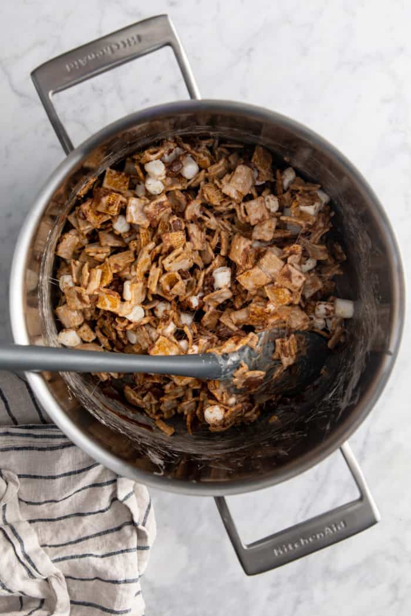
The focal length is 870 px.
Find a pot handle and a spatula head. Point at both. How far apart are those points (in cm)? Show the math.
Pot handle: at (105, 61), depth ≈ 54.2 cm
Spatula head: at (266, 362), depth ≈ 61.7 cm
Gap across the image ≈ 22.1 cm
Depth gap = 61.7 - 54.2 = 7.5 cm
Straight-line distance = sqrt(gap across the image^2 + depth gap^2) = sqrt(22.1^2 + 7.5^2) = 23.3 cm
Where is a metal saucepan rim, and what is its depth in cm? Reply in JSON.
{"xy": [87, 439], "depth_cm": 54.2}
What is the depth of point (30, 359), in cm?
49.5
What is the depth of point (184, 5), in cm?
66.9
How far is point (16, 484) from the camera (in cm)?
64.3
